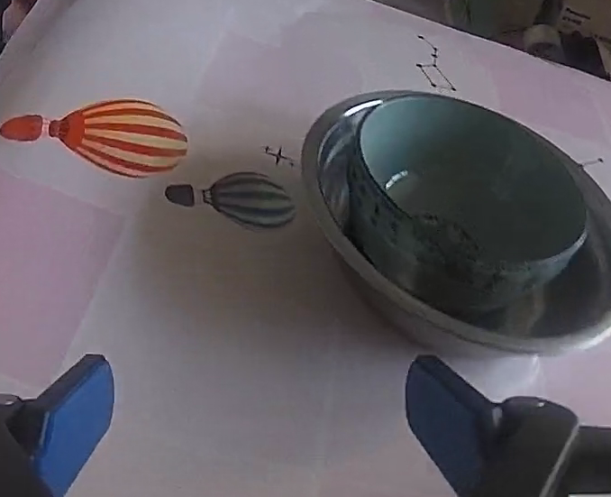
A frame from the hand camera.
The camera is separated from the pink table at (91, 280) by 27.2 cm.
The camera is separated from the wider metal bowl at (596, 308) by 28.1 cm.
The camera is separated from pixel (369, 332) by 29.5 cm.
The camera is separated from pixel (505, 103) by 47.9 cm.
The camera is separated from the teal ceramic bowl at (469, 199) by 32.1 cm.
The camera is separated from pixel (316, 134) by 30.5 cm.
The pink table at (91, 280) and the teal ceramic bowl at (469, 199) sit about 18.0 cm from each other.
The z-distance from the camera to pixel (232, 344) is 27.2 cm.
